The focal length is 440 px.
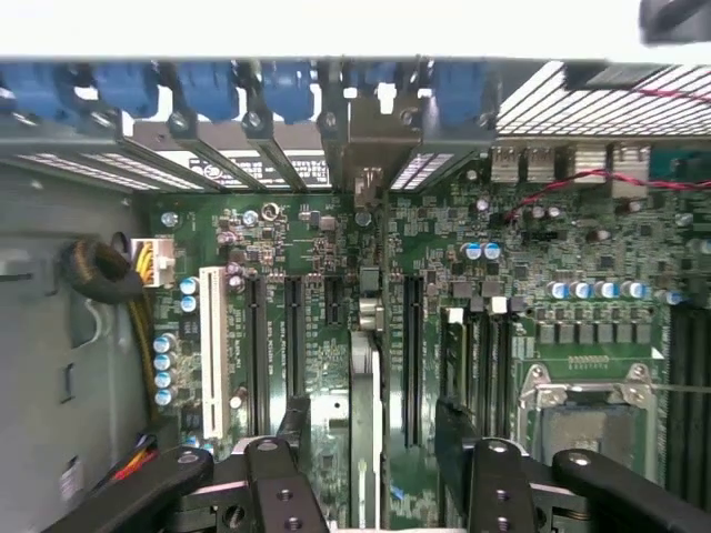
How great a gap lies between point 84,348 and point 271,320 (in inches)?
3.32

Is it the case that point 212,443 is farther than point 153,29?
Yes

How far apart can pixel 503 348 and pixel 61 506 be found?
0.208m

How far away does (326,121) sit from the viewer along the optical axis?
0.117 m

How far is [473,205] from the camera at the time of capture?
0.227m

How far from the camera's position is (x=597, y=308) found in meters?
0.231

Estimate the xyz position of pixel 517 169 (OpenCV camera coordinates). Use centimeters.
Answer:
(7.9, -5.0, 21.1)

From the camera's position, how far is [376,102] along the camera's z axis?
0.116 m

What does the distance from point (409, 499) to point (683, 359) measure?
166 mm

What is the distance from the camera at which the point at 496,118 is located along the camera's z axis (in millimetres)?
119

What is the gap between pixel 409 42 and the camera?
77mm

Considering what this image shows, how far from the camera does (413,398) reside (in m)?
0.230

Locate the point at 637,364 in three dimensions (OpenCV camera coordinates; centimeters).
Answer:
(15.2, 5.0, 23.3)

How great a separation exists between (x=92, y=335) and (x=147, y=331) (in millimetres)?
37

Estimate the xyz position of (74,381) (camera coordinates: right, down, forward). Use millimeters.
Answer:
(-113, 45, 176)

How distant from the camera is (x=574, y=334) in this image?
229mm

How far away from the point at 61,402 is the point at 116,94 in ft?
0.411

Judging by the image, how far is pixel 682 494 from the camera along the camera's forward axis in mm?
236

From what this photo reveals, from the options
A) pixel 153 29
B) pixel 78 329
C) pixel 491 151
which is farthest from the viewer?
pixel 491 151

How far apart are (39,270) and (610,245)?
260mm

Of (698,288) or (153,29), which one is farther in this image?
(698,288)

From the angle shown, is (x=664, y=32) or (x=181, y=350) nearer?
(x=664, y=32)

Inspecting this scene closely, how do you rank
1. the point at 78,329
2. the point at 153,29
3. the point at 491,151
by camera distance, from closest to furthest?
the point at 153,29
the point at 78,329
the point at 491,151
